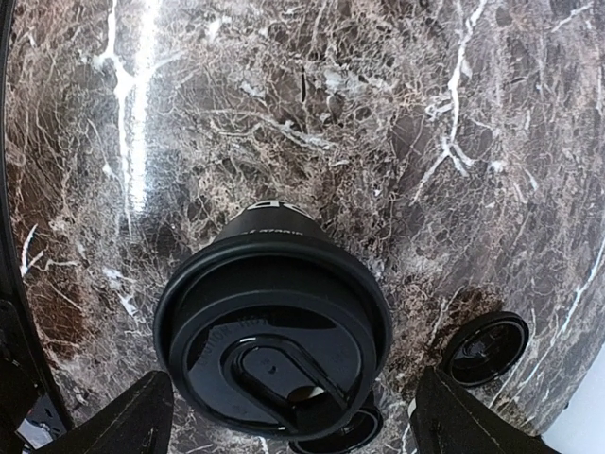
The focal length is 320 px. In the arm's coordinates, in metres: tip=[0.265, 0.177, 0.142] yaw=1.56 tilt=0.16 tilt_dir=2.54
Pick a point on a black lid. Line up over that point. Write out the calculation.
Black lid: at (274, 335)
Spot straight below the gripper: (292, 374)
Error right in the image ≈ -0.005 m
Error up in the image ≈ 0.018 m
Image right, in the arm's axes = (cos(yaw), sin(yaw)) = (cos(1.56), sin(1.56)) = (0.011, 1.000)
Image up, in the arm's axes = (-sin(yaw), cos(yaw)) = (-1.000, 0.011)
Move = error right × image right + error up × image up = -0.005 × (0.011, 1.000) + 0.018 × (-1.000, 0.011) = (-0.018, -0.005) m
New position = tip + move = (0.265, 0.177) + (-0.018, -0.005) = (0.247, 0.172) m
Distance to move = √((-0.018)² + (-0.005)²) = 0.019 m
Already lined up (within 0.02 m)? 0.019 < 0.02, so yes
